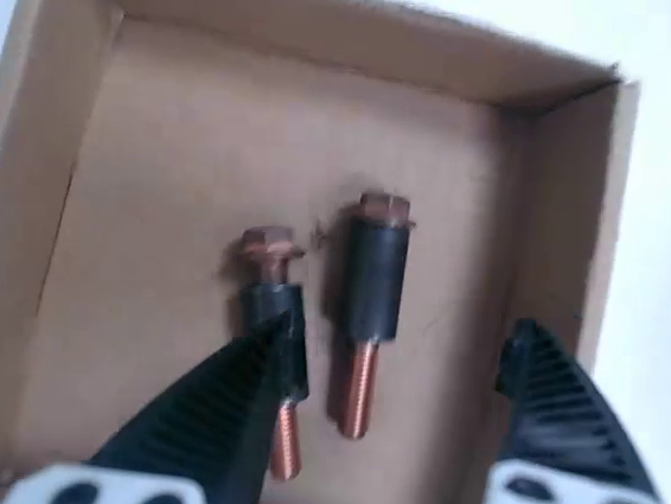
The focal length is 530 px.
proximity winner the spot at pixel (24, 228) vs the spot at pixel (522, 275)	the spot at pixel (24, 228)
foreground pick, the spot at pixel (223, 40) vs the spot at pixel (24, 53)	the spot at pixel (24, 53)
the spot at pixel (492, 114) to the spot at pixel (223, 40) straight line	4 inches
